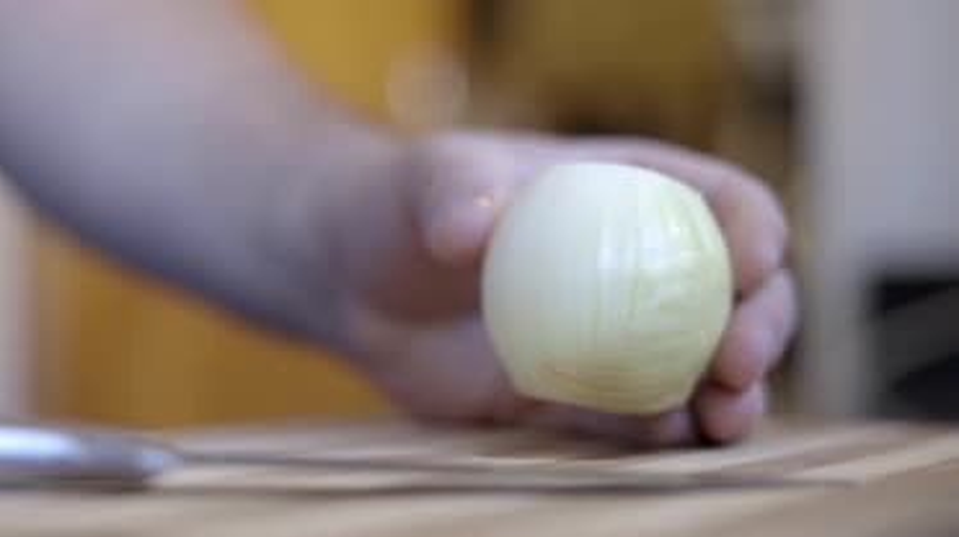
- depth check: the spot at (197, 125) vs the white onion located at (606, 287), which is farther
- The spot at (197, 125)
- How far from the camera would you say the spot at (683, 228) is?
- 80.6 centimeters
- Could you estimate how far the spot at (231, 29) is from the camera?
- 109.6 centimeters
